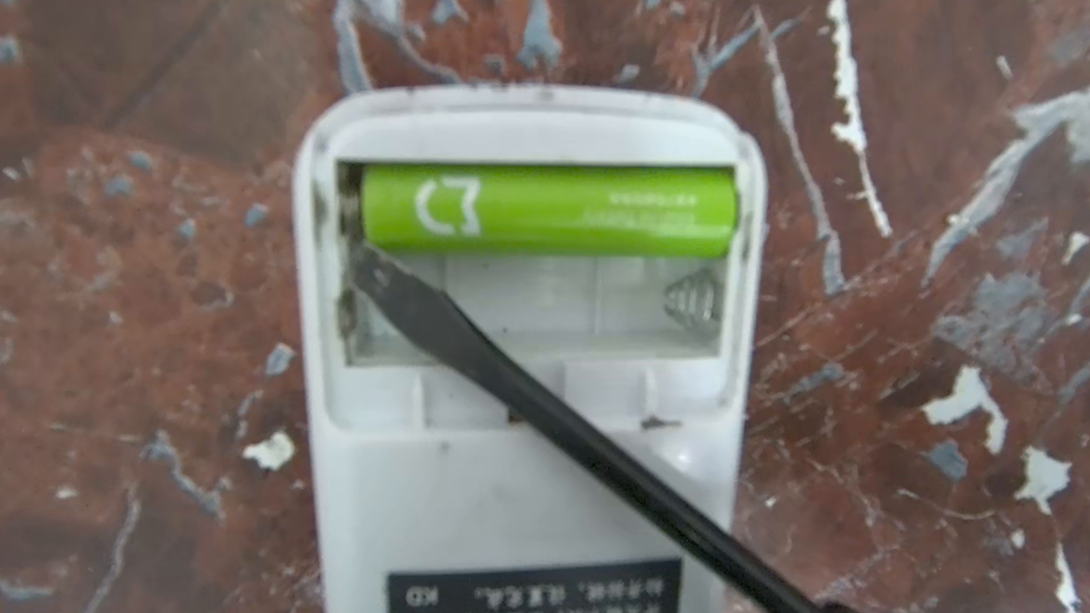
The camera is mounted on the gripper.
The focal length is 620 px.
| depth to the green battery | 6.9 cm |
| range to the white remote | 7.4 cm |
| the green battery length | 4.2 cm |
